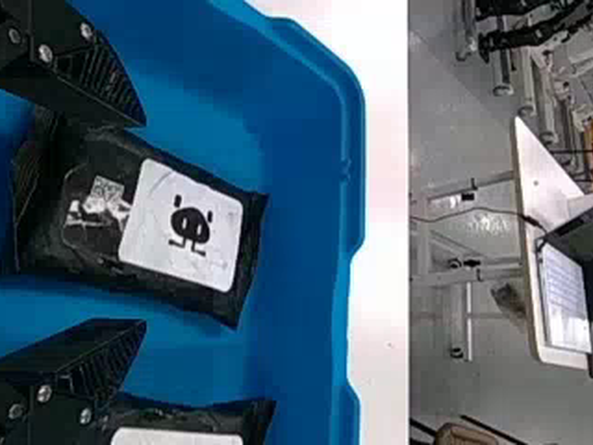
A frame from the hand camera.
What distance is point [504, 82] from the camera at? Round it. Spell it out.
three hundred fourteen centimetres

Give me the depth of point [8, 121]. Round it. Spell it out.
eighteen centimetres

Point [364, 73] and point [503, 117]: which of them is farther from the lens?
point [503, 117]

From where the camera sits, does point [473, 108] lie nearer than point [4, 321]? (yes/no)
no

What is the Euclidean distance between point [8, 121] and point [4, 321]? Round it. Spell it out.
nine centimetres

